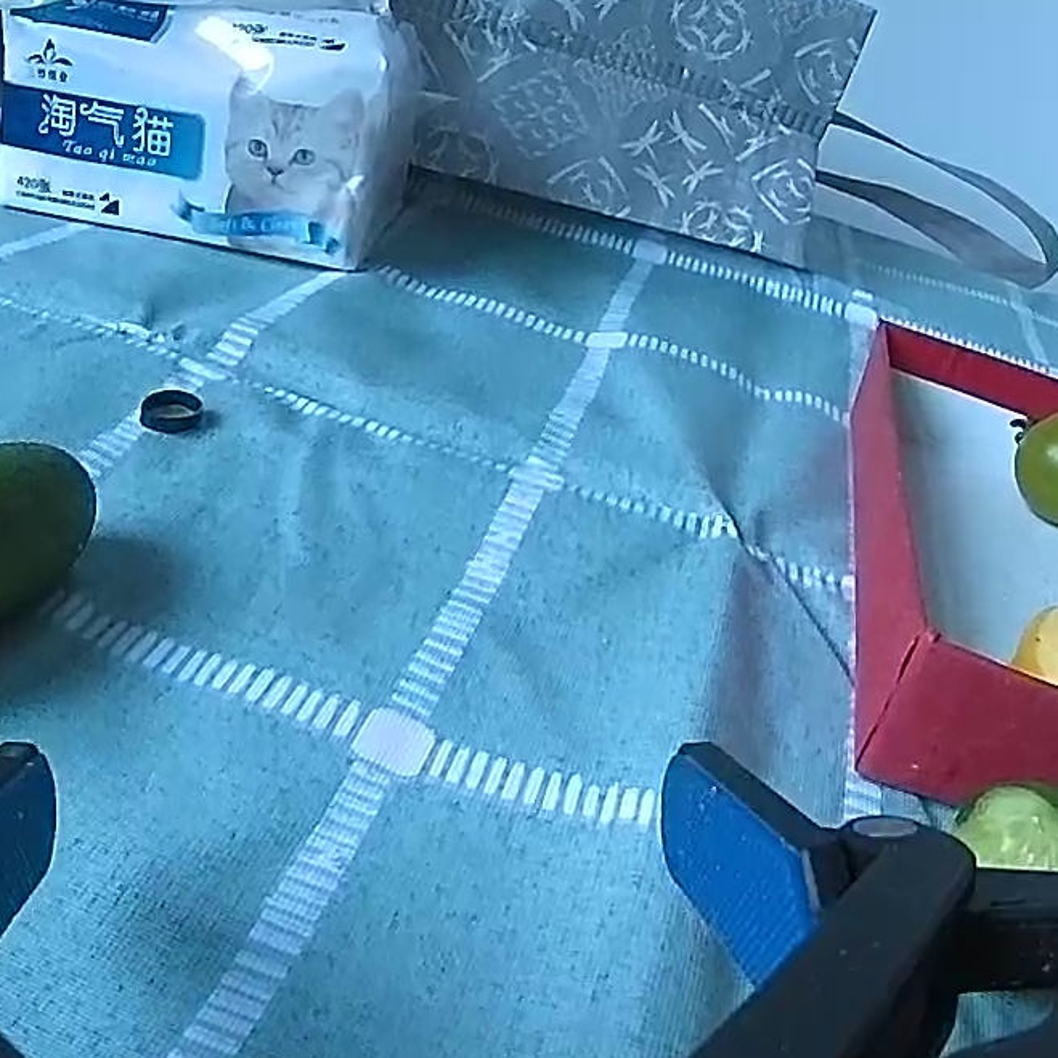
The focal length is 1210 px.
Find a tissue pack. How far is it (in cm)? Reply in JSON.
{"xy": [227, 127], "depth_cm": 37.3}
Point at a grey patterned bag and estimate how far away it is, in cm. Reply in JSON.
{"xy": [610, 61], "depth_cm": 47.6}
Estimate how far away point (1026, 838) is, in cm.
17.0
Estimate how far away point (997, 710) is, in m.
0.197
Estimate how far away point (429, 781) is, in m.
0.205
